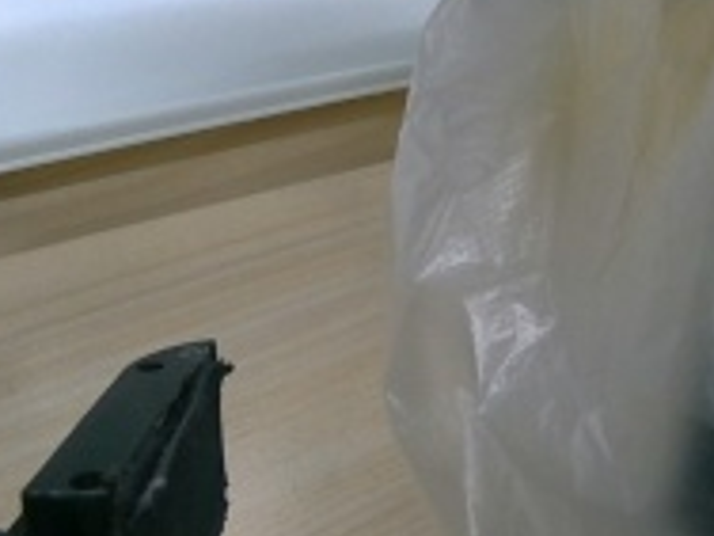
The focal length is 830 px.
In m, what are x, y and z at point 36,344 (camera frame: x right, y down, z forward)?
(-0.070, 0.017, 0.181)

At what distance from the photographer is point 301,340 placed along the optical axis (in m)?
0.20

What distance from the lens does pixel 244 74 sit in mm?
256

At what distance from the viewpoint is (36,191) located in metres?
0.21

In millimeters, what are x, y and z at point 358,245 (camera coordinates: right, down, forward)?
(1, -6, 220)

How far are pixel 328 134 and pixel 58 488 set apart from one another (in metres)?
0.19

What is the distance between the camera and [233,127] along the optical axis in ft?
0.79

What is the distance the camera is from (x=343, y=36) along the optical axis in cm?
28.1

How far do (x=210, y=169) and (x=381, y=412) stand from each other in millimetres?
85

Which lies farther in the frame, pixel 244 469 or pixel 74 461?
pixel 244 469

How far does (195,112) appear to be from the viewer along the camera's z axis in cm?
20.4

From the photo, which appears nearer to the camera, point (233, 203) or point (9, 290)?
point (9, 290)

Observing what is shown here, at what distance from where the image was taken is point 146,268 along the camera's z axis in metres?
0.20

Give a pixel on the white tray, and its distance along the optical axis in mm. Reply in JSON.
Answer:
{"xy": [153, 13], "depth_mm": 268}

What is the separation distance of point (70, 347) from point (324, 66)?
128 mm

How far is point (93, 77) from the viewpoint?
241mm

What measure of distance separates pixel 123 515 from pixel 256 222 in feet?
0.50

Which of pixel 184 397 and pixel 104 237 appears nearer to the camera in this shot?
pixel 184 397
